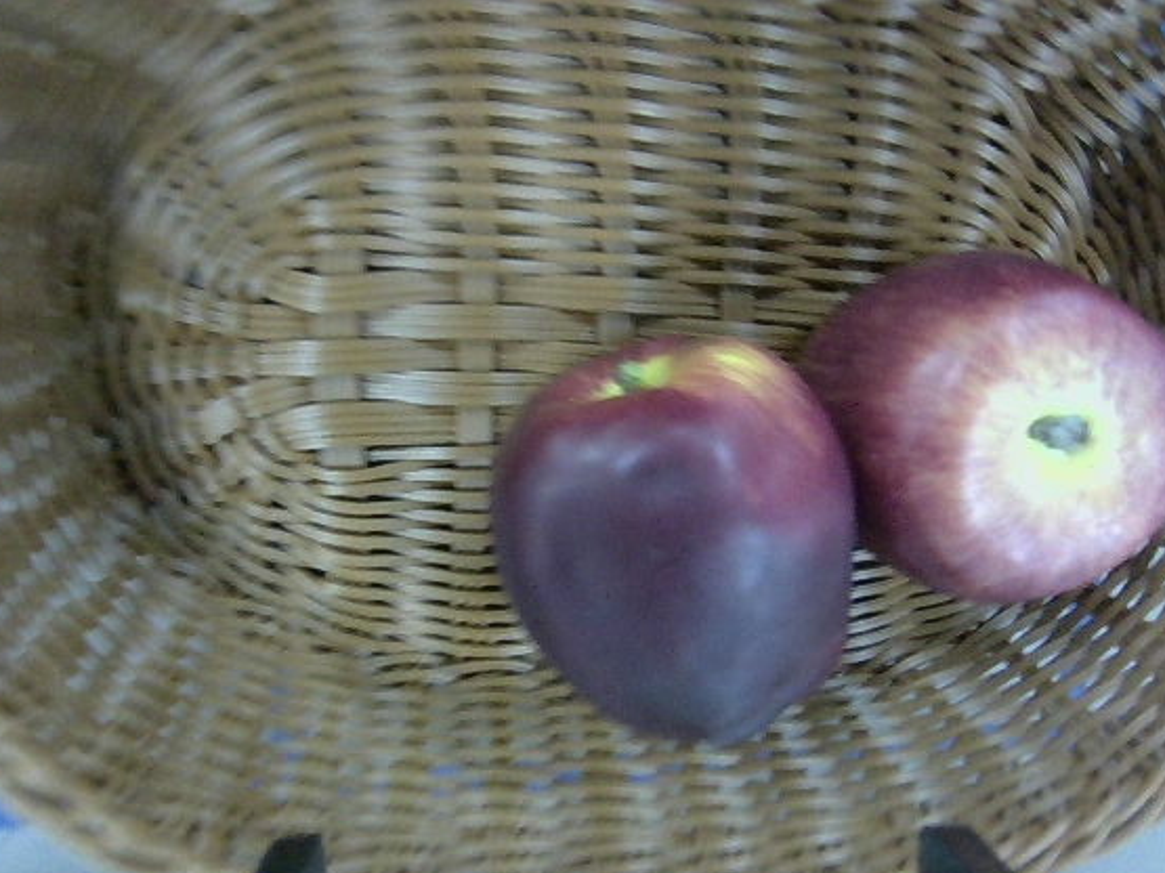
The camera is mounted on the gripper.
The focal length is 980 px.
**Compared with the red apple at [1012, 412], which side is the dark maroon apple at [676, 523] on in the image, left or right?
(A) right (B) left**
(B) left

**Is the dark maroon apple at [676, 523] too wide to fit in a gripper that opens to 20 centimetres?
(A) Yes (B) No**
(B) No

